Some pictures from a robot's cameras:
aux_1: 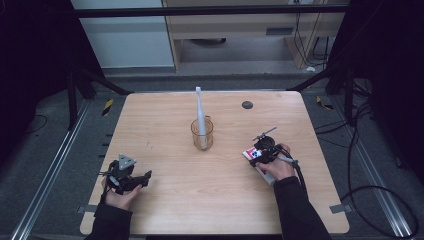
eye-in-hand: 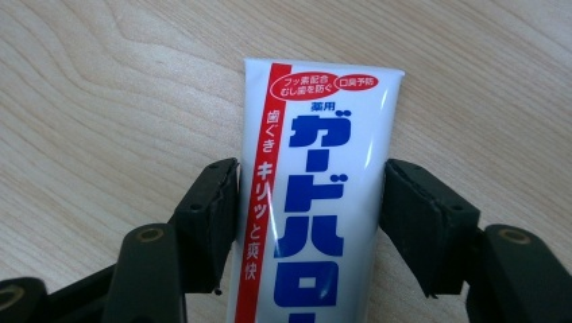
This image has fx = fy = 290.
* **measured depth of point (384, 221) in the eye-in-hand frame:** 91 millimeters.
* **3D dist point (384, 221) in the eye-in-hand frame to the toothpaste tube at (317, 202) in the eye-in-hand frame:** 24 millimeters.
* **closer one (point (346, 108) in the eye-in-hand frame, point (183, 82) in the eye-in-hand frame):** Point (346, 108) in the eye-in-hand frame.
